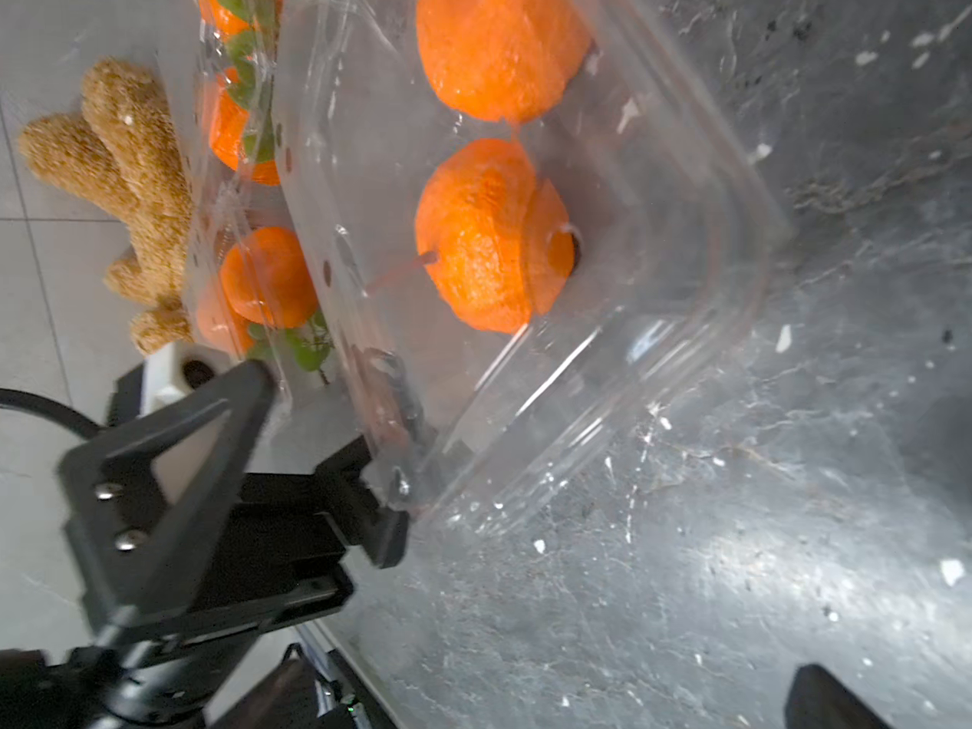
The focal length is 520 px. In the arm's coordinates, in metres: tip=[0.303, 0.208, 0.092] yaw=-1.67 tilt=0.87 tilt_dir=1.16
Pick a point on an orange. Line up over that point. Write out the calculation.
Orange: at (500, 28)
Where the gripper would land: (776, 538)
Error right in the picture ~ -0.081 m
Error up in the picture ~ 0.136 m
Picture right, in the arm's axes = (cos(yaw), sin(yaw)) = (cos(-1.67), sin(-1.67)) = (-0.099, -0.995)
Picture up, in the arm's axes = (-sin(yaw), cos(yaw)) = (0.995, -0.099)
Move = error right * picture right + error up * picture up = -0.081 * (-0.099, -0.995) + 0.136 * (0.995, -0.099) = (0.143, 0.067) m
Goal = tip + move = (0.303, 0.208) + (0.143, 0.067) = (0.446, 0.275) m
Distance to move = sqrt(0.143**2 + 0.067**2) = 0.158 m
Lined up before the move (within 0.02 m)? 0.158 >= 0.02, so no
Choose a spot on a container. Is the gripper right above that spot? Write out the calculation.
Container: at (577, 380)
Where the gripper would land: (776, 538)
Error right in the picture ~ -0.081 m
Error up in the picture ~ 0.031 m
Picture right, in the arm's axes = (cos(yaw), sin(yaw)) = (cos(-1.67), sin(-1.67)) = (-0.099, -0.995)
Picture up, in the arm's axes = (-sin(yaw), cos(yaw)) = (0.995, -0.099)
Move = error right * picture right + error up * picture up = -0.081 * (-0.099, -0.995) + 0.031 * (0.995, -0.099) = (0.039, 0.078) m
Goal = tip + move = (0.303, 0.208) + (0.039, 0.078) = (0.342, 0.286) m
Distance to move = sqrt(0.039**2 + 0.078**2) = 0.087 m
Lined up (within 0.02 m)? 0.087 >= 0.02, so no
